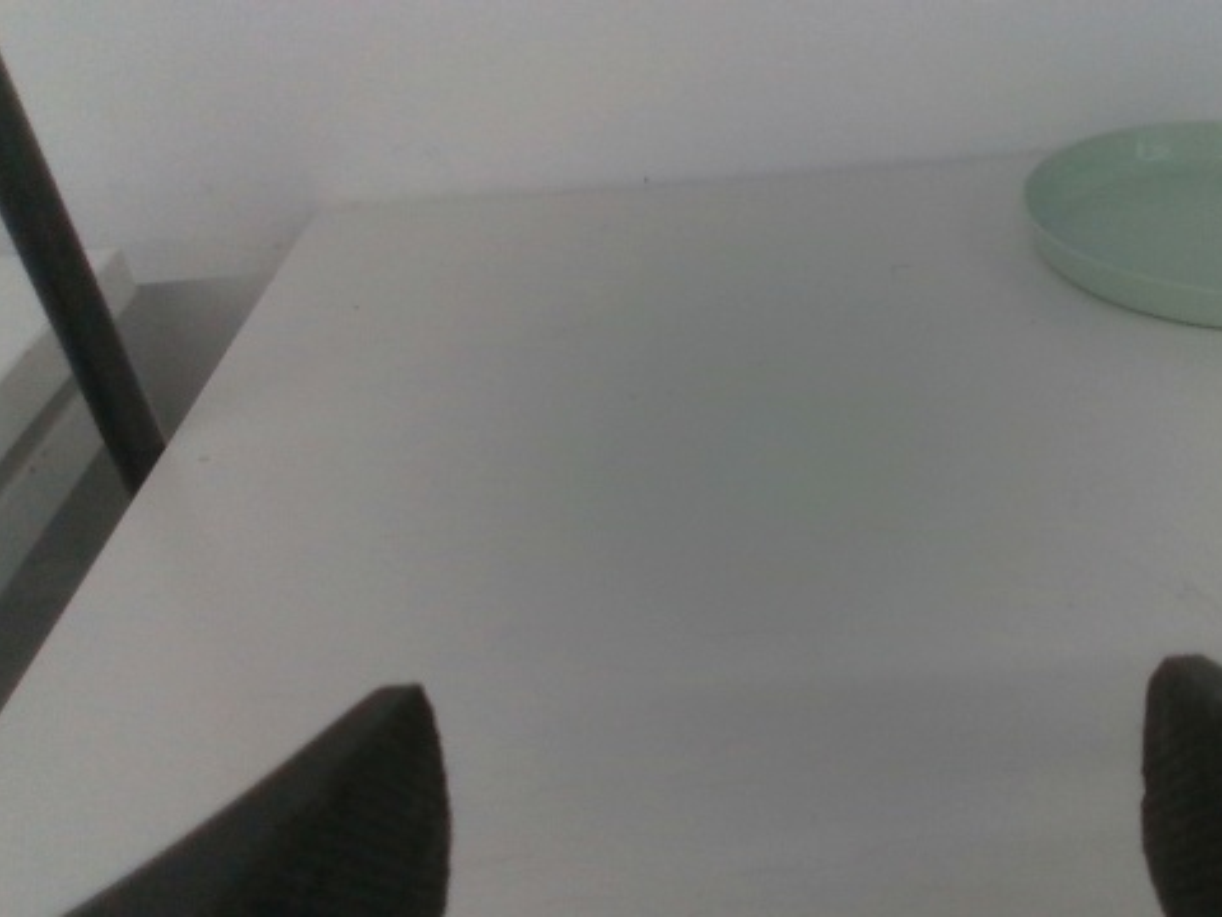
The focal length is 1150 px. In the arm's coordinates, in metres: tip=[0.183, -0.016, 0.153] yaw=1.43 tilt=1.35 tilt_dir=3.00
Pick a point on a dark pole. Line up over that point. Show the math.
Dark pole: at (57, 255)
Going straight down, the gripper lands: below the picture
Error right in the picture ~ -0.231 m
Error up in the picture ~ 0.265 m
Picture right, in the arm's axes = (cos(yaw), sin(yaw)) = (cos(1.43), sin(1.43)) = (0.140, 0.990)
Picture up, in the arm's axes = (-sin(yaw), cos(yaw)) = (-0.990, 0.140)
Move = error right * picture right + error up * picture up = -0.231 * (0.140, 0.990) + 0.265 * (-0.990, 0.140) = (-0.295, -0.192) m
Target = tip + move = (0.183, -0.016) + (-0.295, -0.192) = (-0.112, -0.208) m
Length of the move = sqrt((-0.295)**2 + (-0.192)**2) = 0.352 m
Lined up before the move (within 0.02 m)? 0.352 >= 0.02, so no
